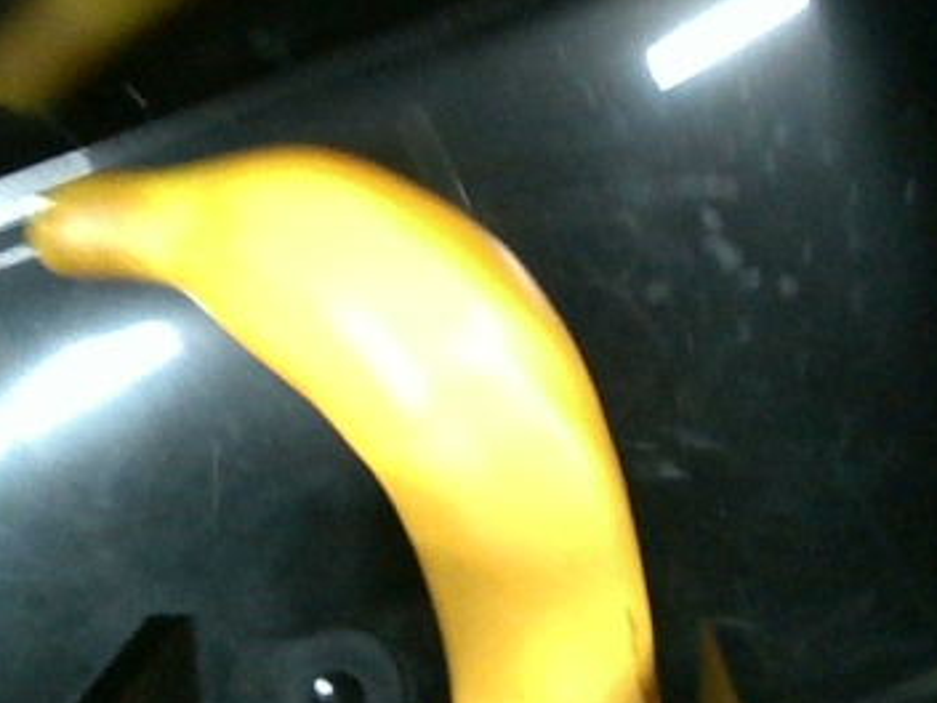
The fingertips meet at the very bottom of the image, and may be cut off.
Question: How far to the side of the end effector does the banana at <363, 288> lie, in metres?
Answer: 0.011 metres to the left

